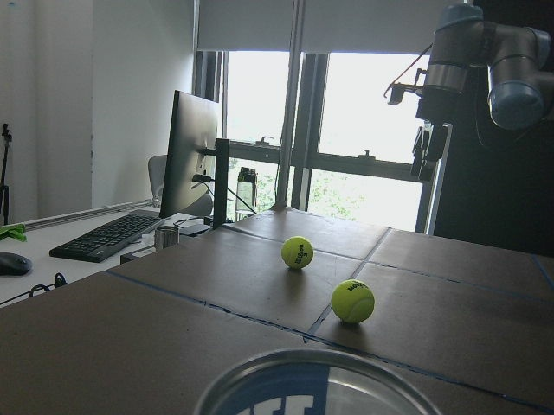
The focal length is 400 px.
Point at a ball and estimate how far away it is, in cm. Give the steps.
Pixel: (352, 300)
Opposite edges: (331, 301), (374, 301)
Size in pixels = 374 - 331 = 43 px
Real size: about 6.6 cm
Depth = focal length * real size / size in pixels = 400 * 6.6 / 43 = 61.4 cm
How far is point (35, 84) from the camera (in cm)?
227.9
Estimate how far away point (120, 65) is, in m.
2.332
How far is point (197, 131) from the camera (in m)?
1.167
